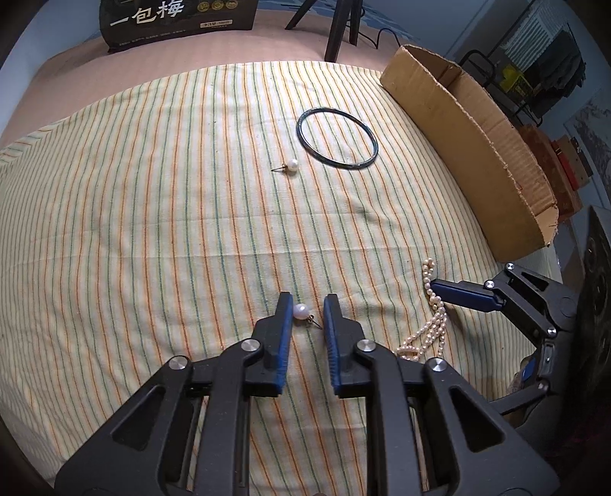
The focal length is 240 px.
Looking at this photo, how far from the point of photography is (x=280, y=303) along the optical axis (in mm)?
110

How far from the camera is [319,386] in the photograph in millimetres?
110

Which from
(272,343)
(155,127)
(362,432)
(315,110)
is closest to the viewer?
(272,343)

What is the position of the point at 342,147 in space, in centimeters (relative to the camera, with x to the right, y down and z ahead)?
(2.8, -7.1, 17.0)

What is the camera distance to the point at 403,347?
0.415ft

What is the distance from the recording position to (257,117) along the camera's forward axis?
0.530ft

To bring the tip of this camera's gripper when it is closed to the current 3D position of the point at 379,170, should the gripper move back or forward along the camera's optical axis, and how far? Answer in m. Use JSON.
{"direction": "forward", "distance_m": 0.042}

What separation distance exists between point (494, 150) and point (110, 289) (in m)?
0.288

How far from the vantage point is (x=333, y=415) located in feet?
0.347

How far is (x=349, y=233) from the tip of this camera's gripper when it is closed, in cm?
5.0

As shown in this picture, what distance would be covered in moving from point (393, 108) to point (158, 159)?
229mm

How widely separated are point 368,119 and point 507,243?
177 millimetres

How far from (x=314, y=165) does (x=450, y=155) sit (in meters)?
0.144

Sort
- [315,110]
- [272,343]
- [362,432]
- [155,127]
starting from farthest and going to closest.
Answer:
[315,110] → [155,127] → [362,432] → [272,343]

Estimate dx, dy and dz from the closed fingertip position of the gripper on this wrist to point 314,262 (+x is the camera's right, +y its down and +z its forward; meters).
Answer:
(0.005, -0.022, 0.003)

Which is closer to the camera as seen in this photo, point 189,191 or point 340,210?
point 189,191

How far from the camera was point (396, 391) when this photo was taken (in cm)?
5.5

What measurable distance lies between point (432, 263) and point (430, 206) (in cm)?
4.9

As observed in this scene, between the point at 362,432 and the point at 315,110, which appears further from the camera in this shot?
the point at 315,110

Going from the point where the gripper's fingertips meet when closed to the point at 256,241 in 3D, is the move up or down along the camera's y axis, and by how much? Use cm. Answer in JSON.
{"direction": "up", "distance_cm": 3.4}

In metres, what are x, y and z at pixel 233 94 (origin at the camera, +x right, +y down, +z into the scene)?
(-0.062, -0.125, 0.166)

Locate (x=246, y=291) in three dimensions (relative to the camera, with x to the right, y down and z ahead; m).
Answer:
(-0.031, 0.027, 0.119)

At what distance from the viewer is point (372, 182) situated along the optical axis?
0.543 feet

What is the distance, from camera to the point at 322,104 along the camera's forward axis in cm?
18.7

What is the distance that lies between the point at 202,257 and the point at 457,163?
0.229 meters

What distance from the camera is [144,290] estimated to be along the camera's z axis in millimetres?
103
